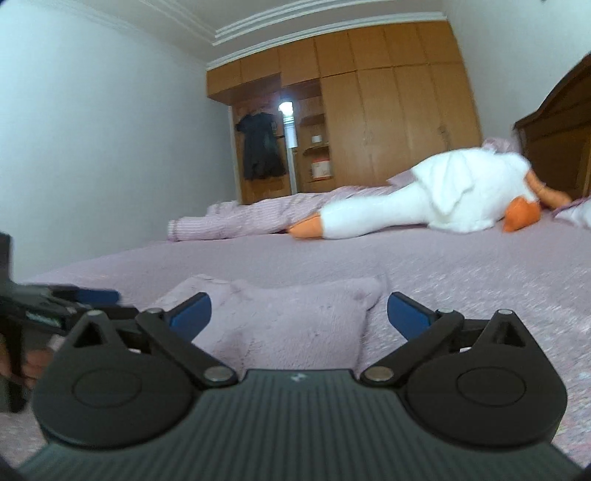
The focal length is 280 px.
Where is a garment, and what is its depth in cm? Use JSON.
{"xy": [261, 159], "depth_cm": 332.2}
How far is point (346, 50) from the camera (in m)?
2.60
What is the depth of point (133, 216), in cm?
220.5
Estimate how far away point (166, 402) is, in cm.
4.3
